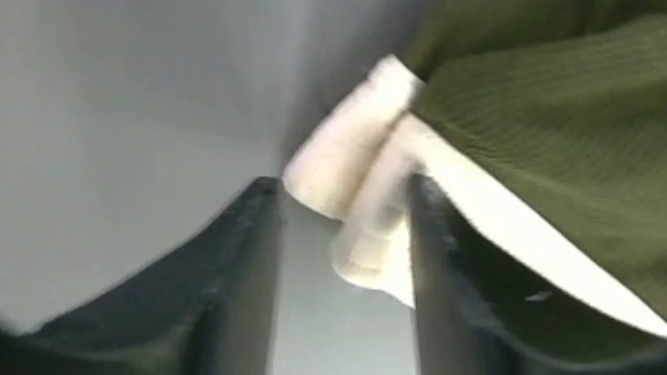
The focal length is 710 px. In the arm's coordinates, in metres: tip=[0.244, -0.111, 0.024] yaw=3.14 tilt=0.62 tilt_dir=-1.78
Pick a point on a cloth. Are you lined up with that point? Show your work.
Cloth: pixel (653, 84)
Spot straight below the gripper: (335, 176)
Error right in the image ≈ 0.058 m
Error up in the image ≈ 0.024 m
Image right, in the arm's axes = (cos(yaw), sin(yaw)) = (cos(3.14), sin(3.14)) = (-1.000, 0.002)
Image up, in the arm's axes = (-sin(yaw), cos(yaw)) = (-0.002, -1.000)
Move = error right × image right + error up × image up = 0.058 × (-1.000, 0.002) + 0.024 × (-0.002, -1.000) = (-0.058, -0.024) m
Target = tip + move = (0.244, -0.111) + (-0.058, -0.024) = (0.186, -0.135) m
Length of the move = √((-0.058)² + (-0.024)²) = 0.063 m
Lined up (within 0.02 m)? 0.063 ≥ 0.02, so no
